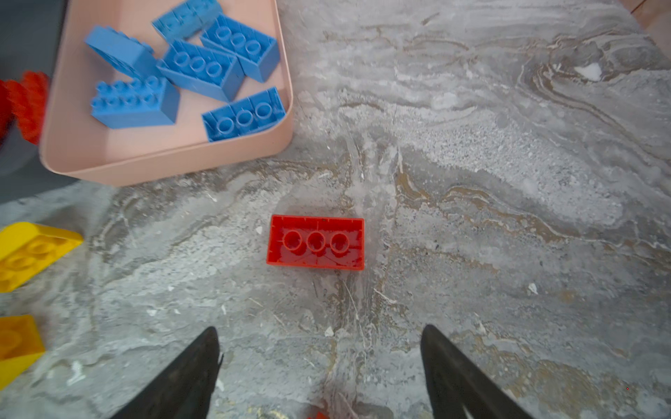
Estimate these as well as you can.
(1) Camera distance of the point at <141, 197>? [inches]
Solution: Roughly 7.8 inches from the viewpoint.
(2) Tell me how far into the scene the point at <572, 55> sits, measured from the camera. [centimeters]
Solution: Approximately 21.1 centimeters.
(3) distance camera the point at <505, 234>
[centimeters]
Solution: 17.1 centimeters or so.
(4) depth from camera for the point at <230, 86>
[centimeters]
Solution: It's roughly 20.4 centimeters from the lens.
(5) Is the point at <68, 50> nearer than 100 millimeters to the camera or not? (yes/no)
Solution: no
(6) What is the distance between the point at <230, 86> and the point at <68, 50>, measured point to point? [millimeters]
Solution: About 140 millimeters apart.
